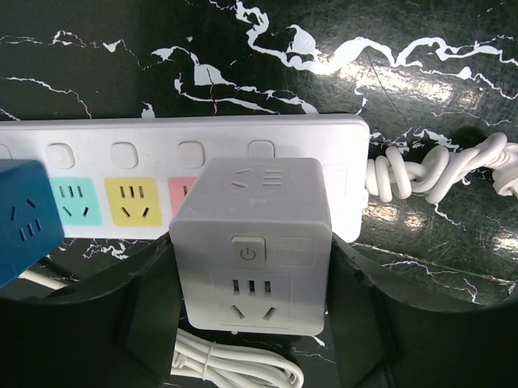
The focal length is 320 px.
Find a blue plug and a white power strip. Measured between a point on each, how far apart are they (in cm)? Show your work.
Blue plug: pixel (31, 230), depth ≈ 18.8 cm
White power strip: pixel (123, 174), depth ≈ 19.6 cm
Gap in the image plane ≈ 6.3 cm
Depth gap = 19.6 - 18.8 = 0.8 cm
Distance = sqrt(gap in the image plane^2 + depth gap^2) = sqrt(6.3^2 + 0.8^2) = 6.4 cm
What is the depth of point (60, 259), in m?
0.263
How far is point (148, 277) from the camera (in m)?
0.090
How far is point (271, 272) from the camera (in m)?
0.119
